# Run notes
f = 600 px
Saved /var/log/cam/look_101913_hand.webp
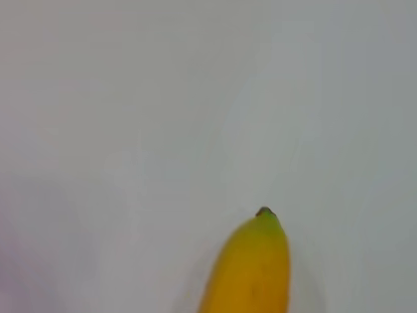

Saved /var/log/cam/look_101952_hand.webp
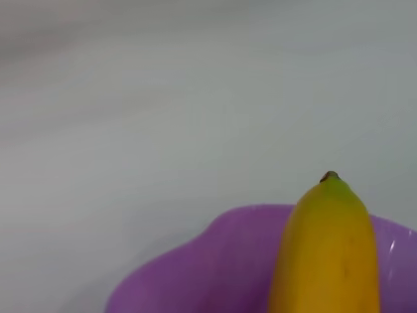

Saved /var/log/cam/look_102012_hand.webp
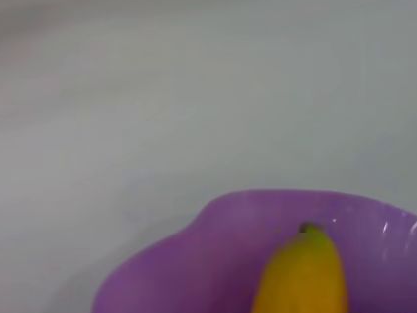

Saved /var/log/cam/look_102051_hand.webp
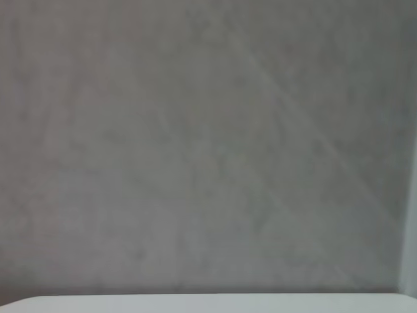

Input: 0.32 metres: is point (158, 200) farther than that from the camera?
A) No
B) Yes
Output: B)
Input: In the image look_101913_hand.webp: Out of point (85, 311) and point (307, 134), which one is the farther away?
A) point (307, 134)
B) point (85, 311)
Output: A)
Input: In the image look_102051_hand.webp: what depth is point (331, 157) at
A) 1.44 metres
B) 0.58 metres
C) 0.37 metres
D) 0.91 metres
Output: B)
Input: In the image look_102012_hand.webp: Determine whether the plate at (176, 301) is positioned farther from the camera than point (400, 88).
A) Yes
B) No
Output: B)
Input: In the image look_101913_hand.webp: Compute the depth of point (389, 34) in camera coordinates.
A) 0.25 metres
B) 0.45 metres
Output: B)
